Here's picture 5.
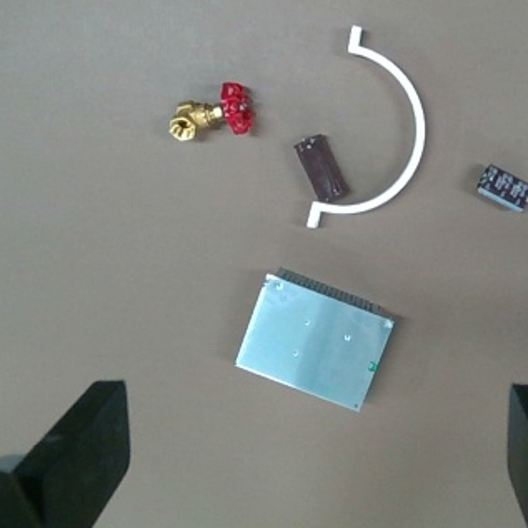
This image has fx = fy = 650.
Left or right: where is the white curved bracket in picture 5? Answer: Right.
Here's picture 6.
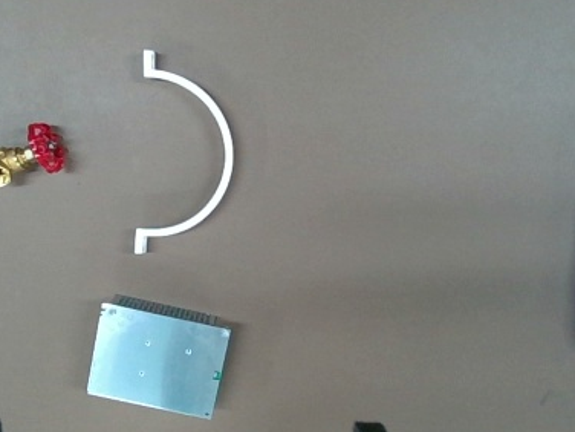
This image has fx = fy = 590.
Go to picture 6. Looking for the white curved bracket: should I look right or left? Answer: Left.
